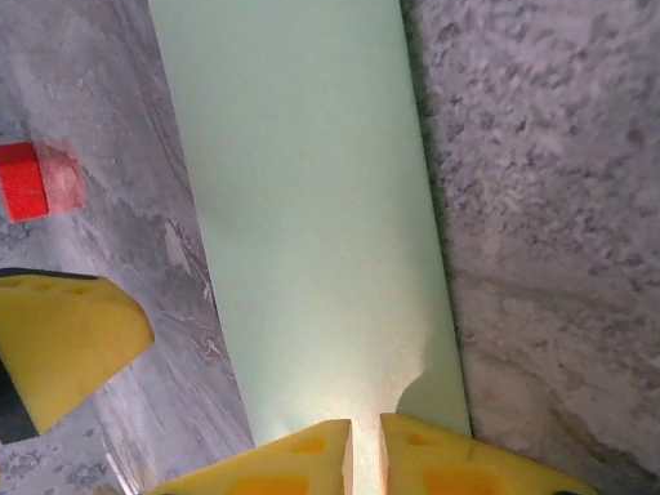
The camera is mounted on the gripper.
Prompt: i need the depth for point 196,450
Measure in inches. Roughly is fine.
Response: Close to 10 in.

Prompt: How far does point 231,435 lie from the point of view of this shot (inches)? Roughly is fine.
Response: Roughly 8 in from the viewpoint.

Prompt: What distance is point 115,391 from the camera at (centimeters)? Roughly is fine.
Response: Approximately 44 cm.

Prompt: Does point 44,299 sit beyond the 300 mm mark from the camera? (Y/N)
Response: N.

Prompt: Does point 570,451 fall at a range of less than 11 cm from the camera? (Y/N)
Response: Y.

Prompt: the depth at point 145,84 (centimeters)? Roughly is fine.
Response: Maybe 16 cm.

